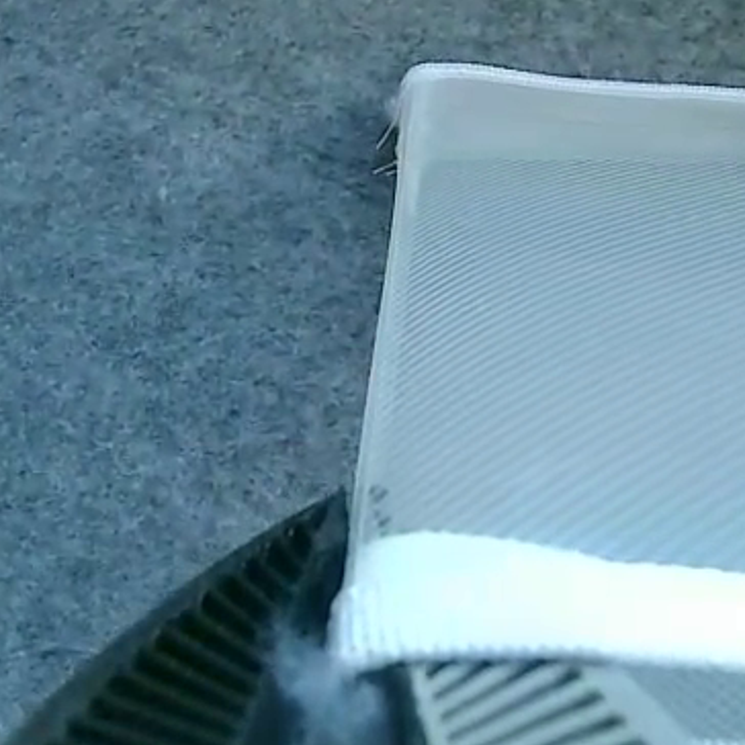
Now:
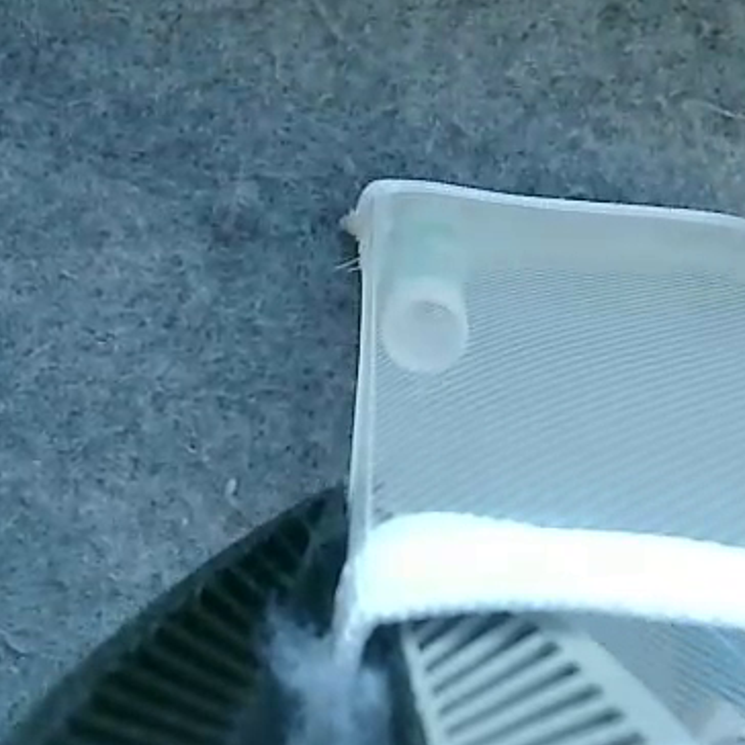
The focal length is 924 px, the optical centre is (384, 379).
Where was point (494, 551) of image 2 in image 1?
moved
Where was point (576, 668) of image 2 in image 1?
on the gripper
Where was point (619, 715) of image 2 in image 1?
on the gripper
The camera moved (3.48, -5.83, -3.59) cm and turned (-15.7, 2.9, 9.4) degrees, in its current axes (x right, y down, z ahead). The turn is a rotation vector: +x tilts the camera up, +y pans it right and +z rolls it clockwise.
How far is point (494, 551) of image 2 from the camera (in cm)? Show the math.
Same point in image 1: it moved, so can't triangulate
Depth ≈ 10.4 cm
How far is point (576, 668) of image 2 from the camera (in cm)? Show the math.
Same point in image 1: it moves with the camera, so can't triangulate
Depth ≈ 9.3 cm
